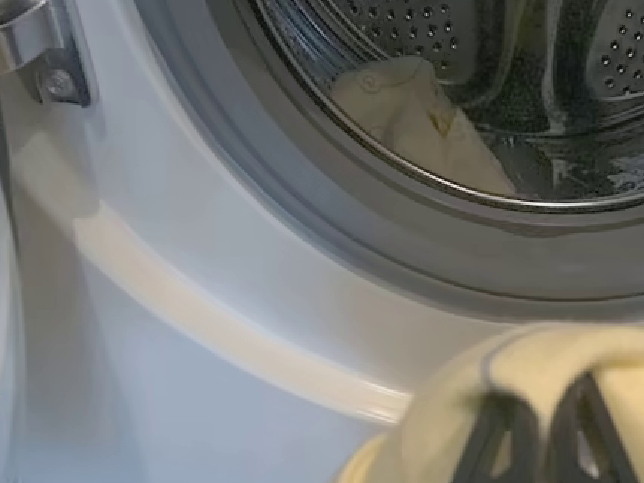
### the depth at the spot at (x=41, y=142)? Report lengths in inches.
Around 14.2 inches.

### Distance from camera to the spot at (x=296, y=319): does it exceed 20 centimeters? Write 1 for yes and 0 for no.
1

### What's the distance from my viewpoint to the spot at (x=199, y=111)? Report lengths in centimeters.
Around 33.3 centimeters.

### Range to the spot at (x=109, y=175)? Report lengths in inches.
Around 14.4 inches.

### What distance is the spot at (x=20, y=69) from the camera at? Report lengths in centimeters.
Around 33.4 centimeters.

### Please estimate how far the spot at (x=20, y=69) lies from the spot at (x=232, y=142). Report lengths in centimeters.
Around 8.2 centimeters.

